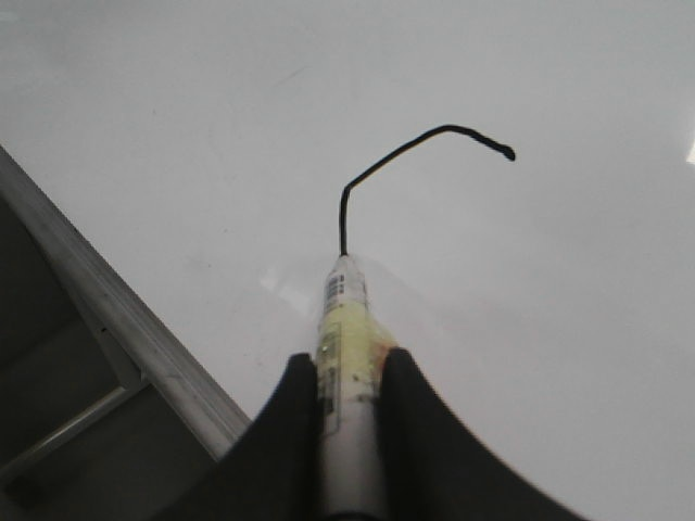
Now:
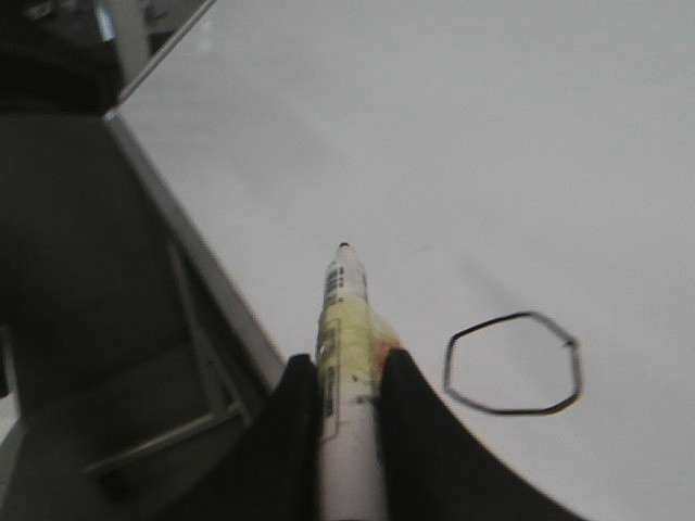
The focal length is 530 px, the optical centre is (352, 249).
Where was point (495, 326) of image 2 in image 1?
[402, 156]
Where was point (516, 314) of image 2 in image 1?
[427, 133]
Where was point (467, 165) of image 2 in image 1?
out of view
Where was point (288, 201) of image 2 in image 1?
[101, 66]
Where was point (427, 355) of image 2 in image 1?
[317, 219]
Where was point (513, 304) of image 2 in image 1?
[421, 121]
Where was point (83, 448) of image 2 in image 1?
out of view
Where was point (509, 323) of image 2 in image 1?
[421, 148]
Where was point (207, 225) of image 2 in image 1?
[1, 126]
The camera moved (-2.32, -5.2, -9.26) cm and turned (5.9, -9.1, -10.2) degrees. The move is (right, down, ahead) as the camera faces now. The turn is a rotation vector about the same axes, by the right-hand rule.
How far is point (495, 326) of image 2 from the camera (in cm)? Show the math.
Match in image 1: (402, 156)
Lens distortion: small
Without the rotation = (402, 156) rotated by (-5.9, 9.1, 10.2) degrees = (499, 227)
Disparity in y = 227 - 326 = -99 px
Pixels from centre = 227 - 249 = -22 px
Depth = (focal length * move down - pixels from centre * move ahead) / disparity = (530 * (-5.2) - (-22) * (-9.26)) / (-99) = (-2756 - 203.72) / (-99) = -2959.72 / (-99) = 29.9 cm
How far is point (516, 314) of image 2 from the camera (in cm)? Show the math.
Match in image 1: (427, 133)
Lens distortion: small
Without the rotation = (427, 133) rotated by (-5.9, 9.1, 10.2) degrees = (529, 209)
Disparity in y = 209 - 314 = -105 px
Pixels from centre = 209 - 249 = -40 px
Depth = (focal length * move down - pixels from centre * move ahead) / disparity = (530 * (-5.2) - (-40) * (-9.26)) / (-105) = (-2756 - 370.4) / (-105) = -3126.4 / (-105) = 29.8 cm
